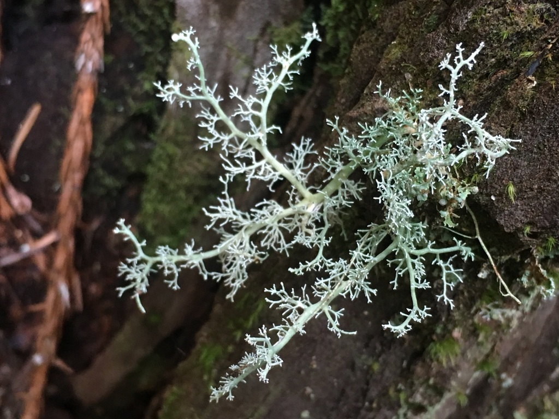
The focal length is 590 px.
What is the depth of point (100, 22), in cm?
15.5
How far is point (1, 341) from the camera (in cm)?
16.6
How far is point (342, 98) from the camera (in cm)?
15.2
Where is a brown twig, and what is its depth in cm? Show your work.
Location: (22, 135)
Edge pixels: (7, 168), (37, 103)
Apparent size = √((37 - 7)² + (168 - 103)²) = 72 px
Real size ≈ 1.9 cm
Distance = focal length × real size / apparent size = 590 × 1.9 / 72 = 15.6 cm
